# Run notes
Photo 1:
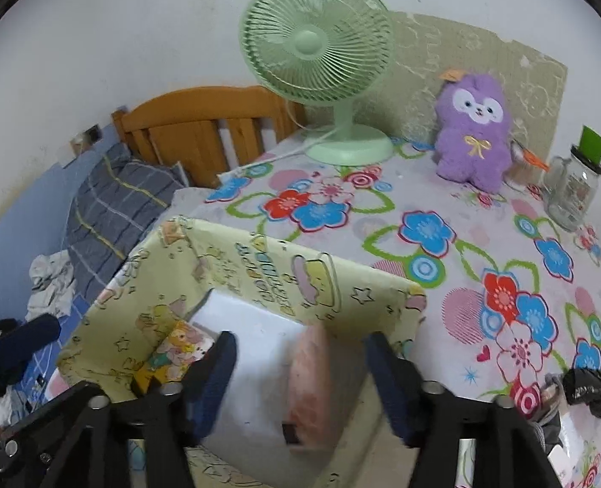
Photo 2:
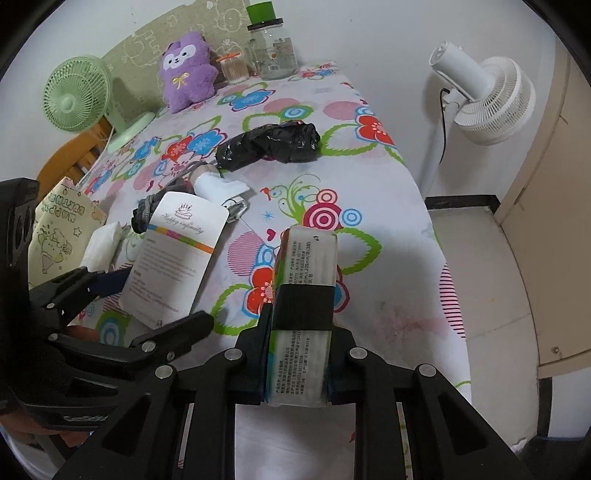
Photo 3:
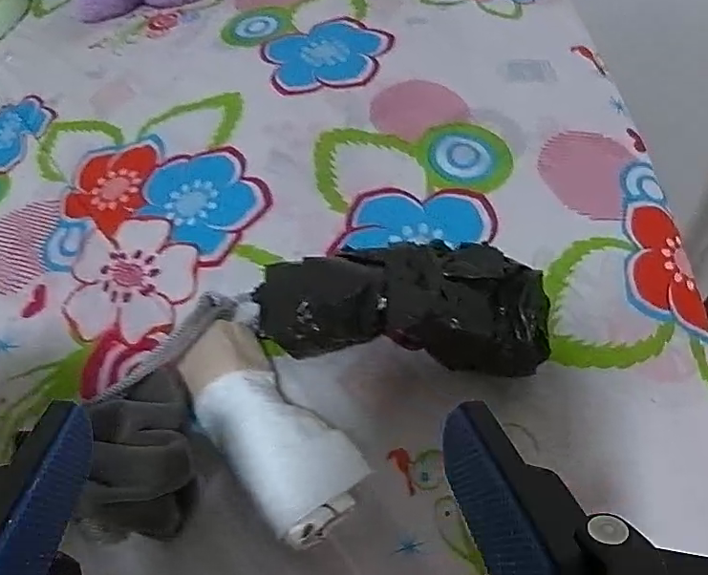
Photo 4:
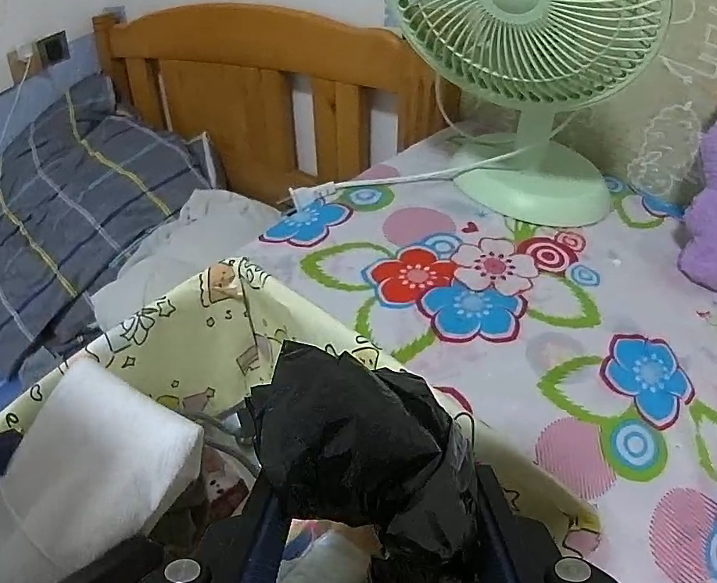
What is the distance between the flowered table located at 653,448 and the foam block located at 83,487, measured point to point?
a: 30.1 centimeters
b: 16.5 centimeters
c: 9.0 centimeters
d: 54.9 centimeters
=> a
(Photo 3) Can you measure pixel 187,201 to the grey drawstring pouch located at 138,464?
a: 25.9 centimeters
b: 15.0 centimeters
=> b
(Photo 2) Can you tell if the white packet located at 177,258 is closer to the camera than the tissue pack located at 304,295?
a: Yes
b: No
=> b
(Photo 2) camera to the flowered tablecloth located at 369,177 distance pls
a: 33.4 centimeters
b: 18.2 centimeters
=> b
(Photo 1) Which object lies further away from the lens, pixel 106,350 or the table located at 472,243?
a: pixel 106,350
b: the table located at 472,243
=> b
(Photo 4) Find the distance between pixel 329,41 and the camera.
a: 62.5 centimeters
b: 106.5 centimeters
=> a
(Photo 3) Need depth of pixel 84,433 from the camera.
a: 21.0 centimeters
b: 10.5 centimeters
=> b
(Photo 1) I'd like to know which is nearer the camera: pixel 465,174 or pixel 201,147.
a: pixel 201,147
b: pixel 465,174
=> b
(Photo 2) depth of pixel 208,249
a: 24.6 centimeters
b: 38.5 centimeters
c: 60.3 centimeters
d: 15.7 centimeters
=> d
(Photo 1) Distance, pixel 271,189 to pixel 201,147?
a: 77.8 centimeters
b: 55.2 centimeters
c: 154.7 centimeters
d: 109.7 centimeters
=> b
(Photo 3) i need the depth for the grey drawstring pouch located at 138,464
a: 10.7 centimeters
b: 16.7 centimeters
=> b
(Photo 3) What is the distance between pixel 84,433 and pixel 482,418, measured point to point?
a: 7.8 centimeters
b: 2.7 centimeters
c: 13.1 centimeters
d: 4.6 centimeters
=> a
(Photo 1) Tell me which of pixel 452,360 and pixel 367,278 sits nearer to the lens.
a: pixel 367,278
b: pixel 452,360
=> a
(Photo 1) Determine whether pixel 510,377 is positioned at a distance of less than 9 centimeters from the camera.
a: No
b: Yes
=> a
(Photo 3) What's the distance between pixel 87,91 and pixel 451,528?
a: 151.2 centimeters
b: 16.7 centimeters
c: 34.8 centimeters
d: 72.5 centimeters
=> c
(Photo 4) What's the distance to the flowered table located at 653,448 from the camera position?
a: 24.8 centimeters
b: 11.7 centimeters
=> a
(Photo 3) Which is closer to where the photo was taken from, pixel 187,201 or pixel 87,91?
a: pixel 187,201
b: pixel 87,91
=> a
